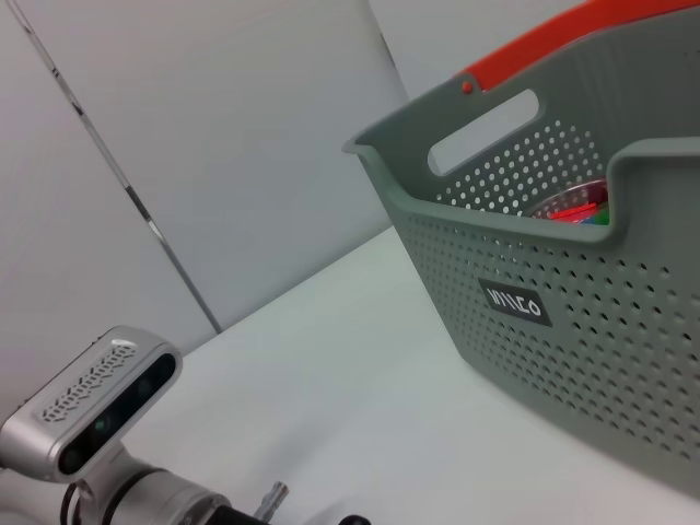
- Which is nearer to the camera, would you say: the red handle at (x=591, y=27) or pixel (x=187, y=403)?
= red handle at (x=591, y=27)
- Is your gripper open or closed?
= Can't tell, jaws not clearly visible
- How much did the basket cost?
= I can't tell the basket's price from this photo.
- From the camera, how far is pixel (x=92, y=335)? Measure in meters. Just the number.
= 0.834
- Give an estimate of the distance between pixel (x=187, y=403) and the red handle at (x=591, y=27). Measure in meters. Just the number.
= 0.531
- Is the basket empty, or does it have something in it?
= It has something in it, including some brightly coloured items.
- Determine whether pixel (x=587, y=170) is positioned farther from the camera than pixel (x=657, y=493). Write 1 for yes and 0 for no.
= 1
